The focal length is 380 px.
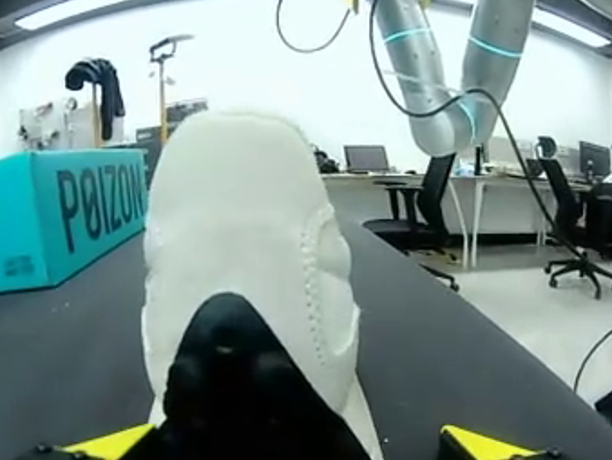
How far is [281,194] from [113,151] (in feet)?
1.91

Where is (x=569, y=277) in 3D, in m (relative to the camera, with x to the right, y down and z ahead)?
(2.146, 0.286, 2.562)

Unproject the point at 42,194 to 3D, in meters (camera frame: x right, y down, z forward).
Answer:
(-0.292, -0.053, 0.355)

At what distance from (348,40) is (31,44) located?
301.4 centimetres

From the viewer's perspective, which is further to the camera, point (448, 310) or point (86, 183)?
point (86, 183)

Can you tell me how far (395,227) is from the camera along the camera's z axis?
7.616 feet

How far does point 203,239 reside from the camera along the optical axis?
90 mm

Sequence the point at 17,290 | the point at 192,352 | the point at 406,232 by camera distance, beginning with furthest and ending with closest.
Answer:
1. the point at 406,232
2. the point at 17,290
3. the point at 192,352

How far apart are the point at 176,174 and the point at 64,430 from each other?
14.1 cm

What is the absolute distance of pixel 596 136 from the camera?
10.824 feet

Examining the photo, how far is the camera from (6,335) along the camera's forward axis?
23.8 cm

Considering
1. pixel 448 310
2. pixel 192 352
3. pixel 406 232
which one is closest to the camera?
pixel 192 352

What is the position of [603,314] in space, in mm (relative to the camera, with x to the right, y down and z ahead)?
(1970, 442, 1908)

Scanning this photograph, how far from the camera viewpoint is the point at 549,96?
3181 millimetres

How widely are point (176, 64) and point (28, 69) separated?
1589 mm

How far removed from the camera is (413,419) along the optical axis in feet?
0.49

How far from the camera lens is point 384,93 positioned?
10.380 feet

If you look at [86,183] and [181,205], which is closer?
[181,205]

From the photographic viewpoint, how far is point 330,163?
3034mm

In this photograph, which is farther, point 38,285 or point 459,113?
point 459,113

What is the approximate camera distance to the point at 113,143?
8.422 feet

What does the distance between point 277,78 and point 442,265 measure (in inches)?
80.42

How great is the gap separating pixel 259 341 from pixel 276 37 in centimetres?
337.4
